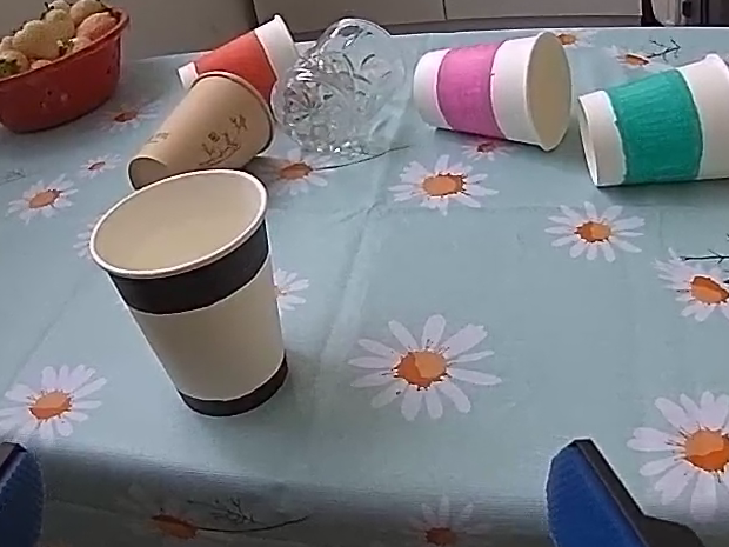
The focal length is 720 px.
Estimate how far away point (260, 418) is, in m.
0.318
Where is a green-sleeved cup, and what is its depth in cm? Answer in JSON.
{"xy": [662, 125], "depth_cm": 35.6}
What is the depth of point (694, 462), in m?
0.244
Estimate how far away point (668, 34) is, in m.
0.563
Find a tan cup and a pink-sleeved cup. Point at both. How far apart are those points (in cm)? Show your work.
Tan cup: pixel (206, 139), depth: about 45.6 cm
Pink-sleeved cup: pixel (490, 92), depth: about 43.1 cm
Difference across the image: about 18.1 cm
Depth difference = 45.6 - 43.1 = 2.5 cm
Distance = sqrt(difference across the image^2 + depth difference^2) = sqrt(18.1^2 + 2.5^2) = 18.3 cm
